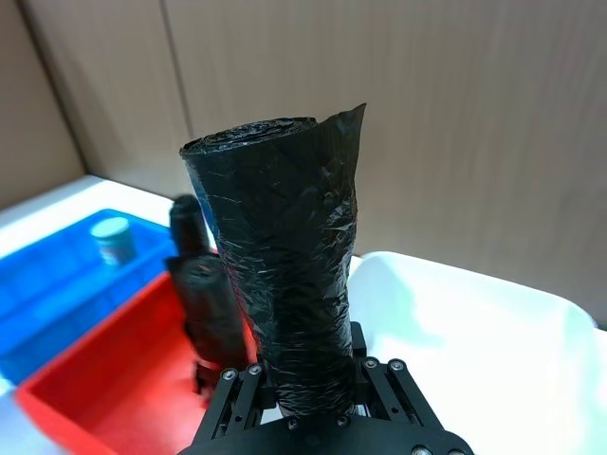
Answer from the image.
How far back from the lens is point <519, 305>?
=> I'd estimate 32.1 cm.
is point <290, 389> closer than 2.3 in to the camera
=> No
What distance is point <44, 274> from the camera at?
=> The camera is 52.1 cm from point <44, 274>.
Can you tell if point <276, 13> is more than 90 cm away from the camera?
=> No
